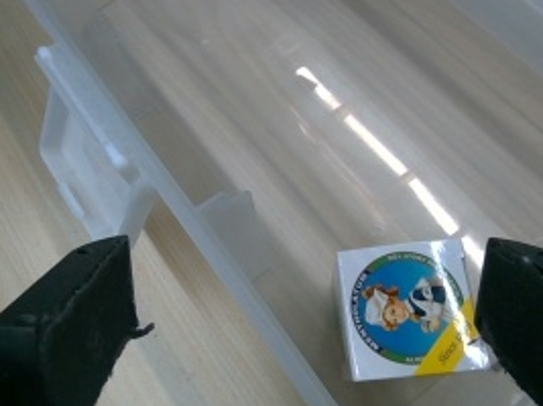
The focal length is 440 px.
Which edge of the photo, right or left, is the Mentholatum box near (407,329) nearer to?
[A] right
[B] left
A

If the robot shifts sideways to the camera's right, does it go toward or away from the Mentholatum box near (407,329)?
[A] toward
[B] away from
A

